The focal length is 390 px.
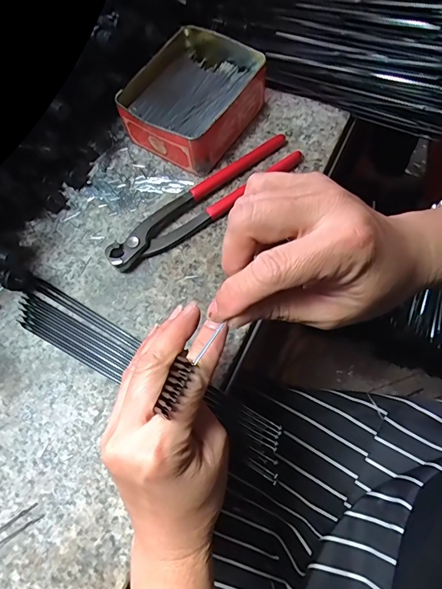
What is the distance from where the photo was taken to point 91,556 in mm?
258

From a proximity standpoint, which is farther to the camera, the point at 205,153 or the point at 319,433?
the point at 319,433

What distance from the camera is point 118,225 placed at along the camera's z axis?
35.5 centimetres

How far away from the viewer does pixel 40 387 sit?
0.305 meters

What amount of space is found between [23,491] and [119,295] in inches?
6.26

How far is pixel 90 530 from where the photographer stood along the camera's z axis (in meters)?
0.264

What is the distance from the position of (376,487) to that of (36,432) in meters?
0.311

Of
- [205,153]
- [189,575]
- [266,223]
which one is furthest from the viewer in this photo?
[205,153]

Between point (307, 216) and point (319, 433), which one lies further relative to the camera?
point (319, 433)

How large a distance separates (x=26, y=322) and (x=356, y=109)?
1.182 ft

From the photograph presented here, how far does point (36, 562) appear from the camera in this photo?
0.852 ft

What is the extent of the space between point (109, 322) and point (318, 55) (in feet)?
1.120

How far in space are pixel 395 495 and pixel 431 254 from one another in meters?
0.243

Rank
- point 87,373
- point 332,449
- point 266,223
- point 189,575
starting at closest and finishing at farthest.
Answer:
point 266,223, point 189,575, point 87,373, point 332,449

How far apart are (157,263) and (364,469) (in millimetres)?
285

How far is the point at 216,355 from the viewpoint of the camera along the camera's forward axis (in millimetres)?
205

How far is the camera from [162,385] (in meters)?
0.199

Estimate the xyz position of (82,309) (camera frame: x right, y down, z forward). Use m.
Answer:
(-0.116, 0.013, 0.325)

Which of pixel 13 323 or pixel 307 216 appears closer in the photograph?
pixel 307 216

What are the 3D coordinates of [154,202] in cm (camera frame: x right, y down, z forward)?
(-6.2, -8.6, 36.1)

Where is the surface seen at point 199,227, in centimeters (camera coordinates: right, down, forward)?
(-1.9, -6.0, 34.4)

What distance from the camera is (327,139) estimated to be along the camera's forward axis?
0.370 m

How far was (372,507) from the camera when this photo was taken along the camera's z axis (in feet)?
1.173
